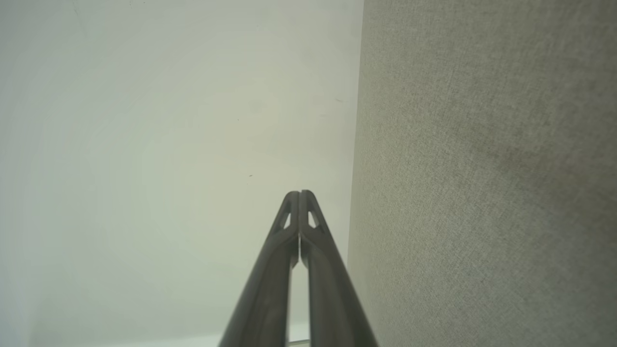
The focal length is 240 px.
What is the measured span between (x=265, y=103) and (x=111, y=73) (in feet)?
0.950

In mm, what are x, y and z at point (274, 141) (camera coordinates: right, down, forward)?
(-73, -106, 499)

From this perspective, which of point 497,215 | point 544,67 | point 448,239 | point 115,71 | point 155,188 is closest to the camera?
point 544,67

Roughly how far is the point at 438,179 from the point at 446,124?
0.143 ft

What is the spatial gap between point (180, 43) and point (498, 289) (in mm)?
539

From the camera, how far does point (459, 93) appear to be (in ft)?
0.529

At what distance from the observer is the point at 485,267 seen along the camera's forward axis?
0.485 feet

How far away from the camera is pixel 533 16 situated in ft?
0.345

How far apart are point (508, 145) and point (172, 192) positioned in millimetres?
574

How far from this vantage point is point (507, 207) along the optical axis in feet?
0.427

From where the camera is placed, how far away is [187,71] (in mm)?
425

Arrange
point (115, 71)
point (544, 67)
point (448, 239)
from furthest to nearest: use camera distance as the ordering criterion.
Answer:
1. point (115, 71)
2. point (448, 239)
3. point (544, 67)

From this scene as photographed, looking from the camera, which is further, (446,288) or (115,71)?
(115,71)

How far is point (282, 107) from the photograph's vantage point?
1.554 feet

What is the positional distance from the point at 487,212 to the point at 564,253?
0.150 ft

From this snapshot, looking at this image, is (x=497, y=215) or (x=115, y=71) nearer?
(x=497, y=215)

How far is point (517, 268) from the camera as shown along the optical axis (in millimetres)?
125

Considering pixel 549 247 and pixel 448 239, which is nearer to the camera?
pixel 549 247

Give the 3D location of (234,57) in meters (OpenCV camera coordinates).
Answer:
(-0.136, -0.245, 0.423)

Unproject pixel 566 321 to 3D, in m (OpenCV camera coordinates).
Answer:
(0.119, 0.060, 0.101)

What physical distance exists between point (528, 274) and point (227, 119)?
0.479 meters

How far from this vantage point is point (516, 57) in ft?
0.382

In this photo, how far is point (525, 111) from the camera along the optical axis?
0.115 meters
